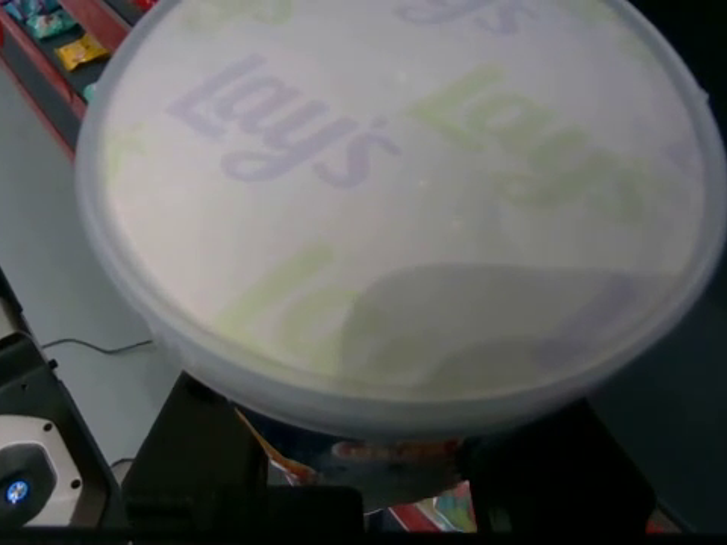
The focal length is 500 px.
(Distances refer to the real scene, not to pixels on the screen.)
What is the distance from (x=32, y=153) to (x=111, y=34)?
1.454m

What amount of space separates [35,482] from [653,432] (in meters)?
0.451

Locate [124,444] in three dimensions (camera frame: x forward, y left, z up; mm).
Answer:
(1175, 588, -425)

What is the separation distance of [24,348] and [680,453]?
519mm

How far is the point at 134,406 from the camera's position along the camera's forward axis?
1220 mm

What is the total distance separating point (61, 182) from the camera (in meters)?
1.590

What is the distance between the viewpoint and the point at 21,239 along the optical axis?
146.7 centimetres

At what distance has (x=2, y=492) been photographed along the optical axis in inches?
15.29

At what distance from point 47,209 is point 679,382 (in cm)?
173.9

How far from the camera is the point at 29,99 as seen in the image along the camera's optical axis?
1.762 m

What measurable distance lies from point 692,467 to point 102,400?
128.7cm

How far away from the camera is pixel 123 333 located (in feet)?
4.311

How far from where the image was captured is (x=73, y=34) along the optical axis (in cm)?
121.4

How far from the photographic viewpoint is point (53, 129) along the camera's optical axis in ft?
5.426

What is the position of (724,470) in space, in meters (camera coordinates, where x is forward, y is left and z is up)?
(0.290, -0.194, -0.107)

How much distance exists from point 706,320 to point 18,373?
54.7cm

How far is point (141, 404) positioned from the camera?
1.223 meters

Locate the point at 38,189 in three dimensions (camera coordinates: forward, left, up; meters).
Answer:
(1.574, 1.090, 0.277)
